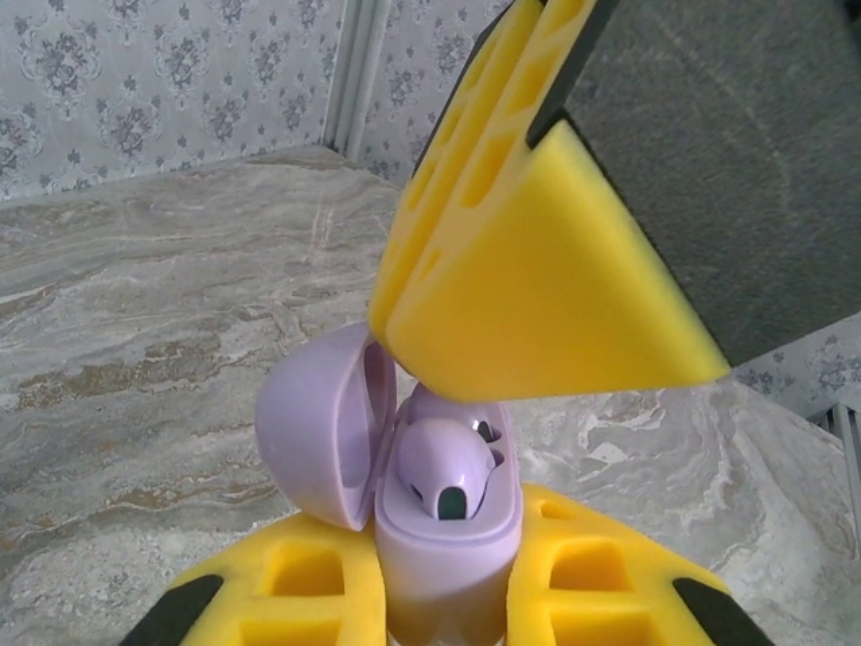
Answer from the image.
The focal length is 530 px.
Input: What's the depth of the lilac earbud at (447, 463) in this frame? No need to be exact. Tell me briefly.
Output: Close to 7 centimetres.
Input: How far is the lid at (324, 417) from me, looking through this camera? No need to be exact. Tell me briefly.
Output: About 6 centimetres.
